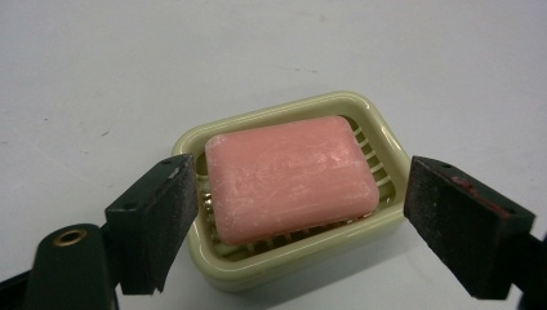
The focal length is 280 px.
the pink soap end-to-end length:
73 millimeters
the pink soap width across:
52 millimeters
